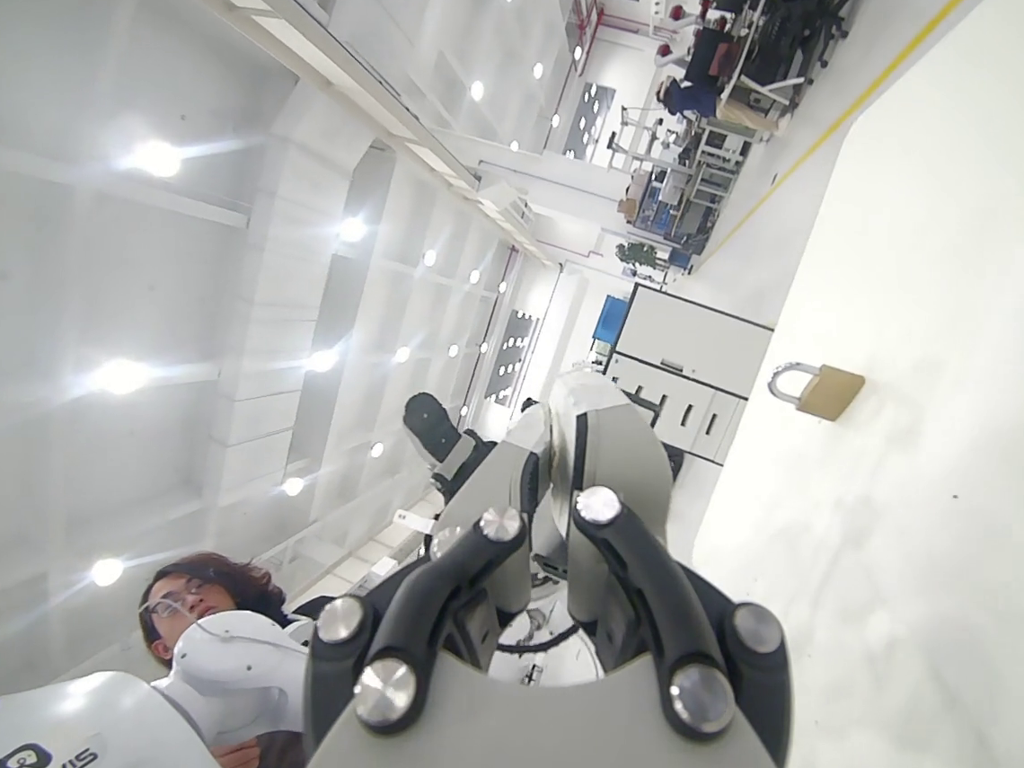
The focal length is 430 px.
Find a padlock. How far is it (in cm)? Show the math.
Location: (833, 388)
Endpoints: (807, 413), (821, 366)
Size in the image = sqrt((821 - 807)^2 + (413 - 366)^2) = 49 px
Actual size: about 4.0 cm
Depth = focal length * actual size / size in the image = 430 * 4.0 / 49 = 35.1 cm
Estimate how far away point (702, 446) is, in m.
2.275
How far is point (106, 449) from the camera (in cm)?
312.9
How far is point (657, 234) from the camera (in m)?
6.583
